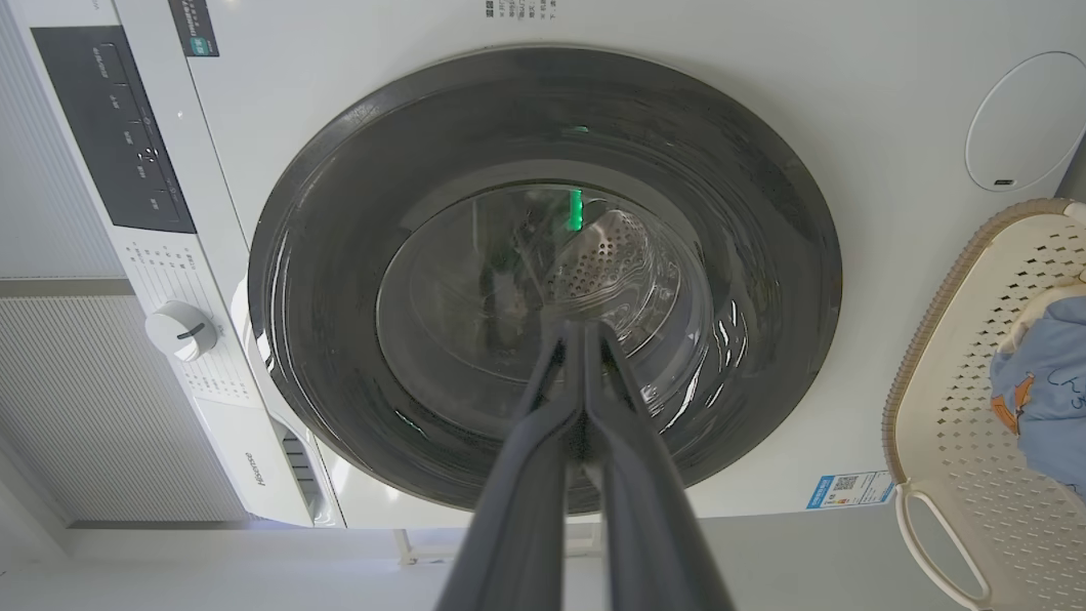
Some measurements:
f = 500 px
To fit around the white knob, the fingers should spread 4.7cm.
